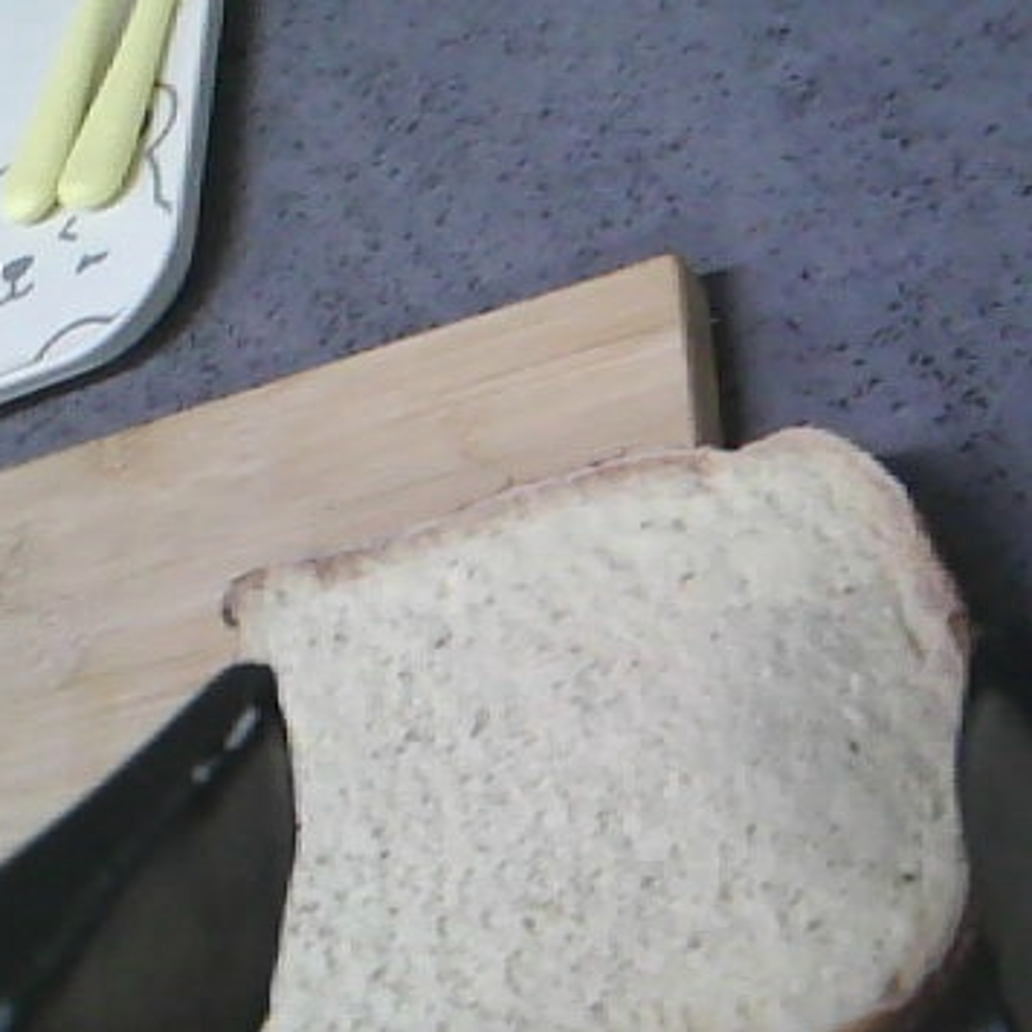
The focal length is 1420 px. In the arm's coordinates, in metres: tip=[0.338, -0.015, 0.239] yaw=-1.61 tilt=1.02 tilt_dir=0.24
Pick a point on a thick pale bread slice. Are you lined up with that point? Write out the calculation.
Thick pale bread slice: at (627, 714)
Going straight down, the gripper lands at: (1022, 1026)
Offset right in the image ≈ -0.050 m
Offset up in the image ≈ 0.046 m
Image right, in the arm's axes = (cos(yaw), sin(yaw)) = (cos(-1.61), sin(-1.61)) = (-0.039, -0.999)
Image up, in the arm's axes = (-sin(yaw), cos(yaw)) = (0.999, -0.039)
Move = offset right * image right + offset up * image up = -0.050 * (-0.039, -0.999) + 0.046 * (0.999, -0.039) = (0.048, 0.048) m
New position = tip + move = (0.338, -0.015) + (0.048, 0.048) = (0.386, 0.033) m
Distance to move = sqrt(0.048^2 + 0.048^2) = 0.068 m
Lined up (within 0.02 m)? 0.068 >= 0.02, so no
